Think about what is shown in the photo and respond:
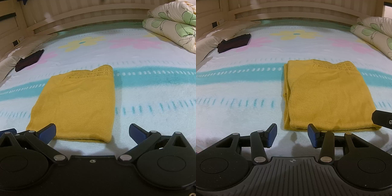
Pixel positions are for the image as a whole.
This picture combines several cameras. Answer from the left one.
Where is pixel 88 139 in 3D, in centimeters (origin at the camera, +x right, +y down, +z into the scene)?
(-1.7, 7.7, 19.9)

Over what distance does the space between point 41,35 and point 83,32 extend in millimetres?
637

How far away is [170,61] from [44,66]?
56.6 cm

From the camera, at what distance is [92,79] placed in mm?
316

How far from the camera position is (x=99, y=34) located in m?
0.79

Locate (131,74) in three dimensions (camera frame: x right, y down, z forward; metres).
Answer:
(0.098, -0.071, 0.321)

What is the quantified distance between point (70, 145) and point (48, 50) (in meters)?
0.78

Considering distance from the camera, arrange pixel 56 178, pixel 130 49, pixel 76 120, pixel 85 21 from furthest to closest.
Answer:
pixel 85 21
pixel 130 49
pixel 76 120
pixel 56 178

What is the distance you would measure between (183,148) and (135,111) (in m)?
0.17

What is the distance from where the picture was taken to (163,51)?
416 millimetres

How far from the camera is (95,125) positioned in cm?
21.2

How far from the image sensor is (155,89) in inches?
10.08

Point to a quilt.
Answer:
[182,25]

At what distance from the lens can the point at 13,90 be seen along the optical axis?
409mm

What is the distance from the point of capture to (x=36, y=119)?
251 millimetres

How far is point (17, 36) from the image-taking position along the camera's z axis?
94.3 centimetres

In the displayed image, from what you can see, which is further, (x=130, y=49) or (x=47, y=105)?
(x=130, y=49)

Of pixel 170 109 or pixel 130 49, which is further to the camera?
pixel 130 49
